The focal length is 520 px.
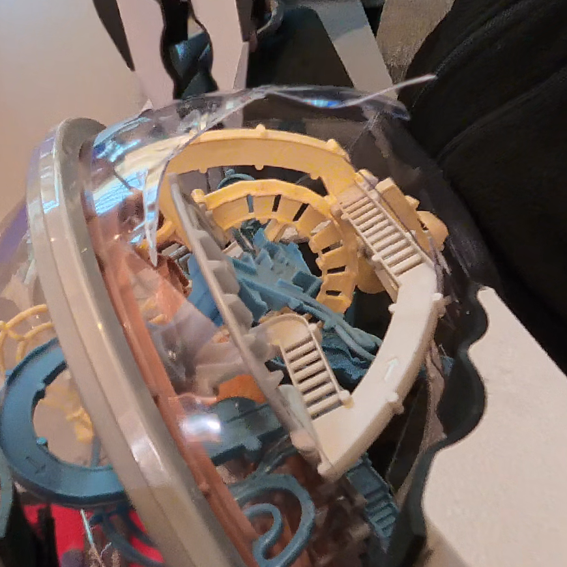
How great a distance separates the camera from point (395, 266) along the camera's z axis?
154mm

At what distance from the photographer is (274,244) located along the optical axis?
0.573 ft

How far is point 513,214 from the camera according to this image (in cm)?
26.9

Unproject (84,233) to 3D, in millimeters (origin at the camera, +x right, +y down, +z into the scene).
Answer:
(-40, -9, 101)

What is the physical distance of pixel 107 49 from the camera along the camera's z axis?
0.436 metres

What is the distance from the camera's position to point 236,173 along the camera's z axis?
0.176m

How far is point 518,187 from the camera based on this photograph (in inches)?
10.53

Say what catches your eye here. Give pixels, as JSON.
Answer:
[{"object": "clear maze ball", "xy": [197, 350]}]

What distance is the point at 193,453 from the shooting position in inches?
3.51

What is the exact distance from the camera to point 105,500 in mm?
101
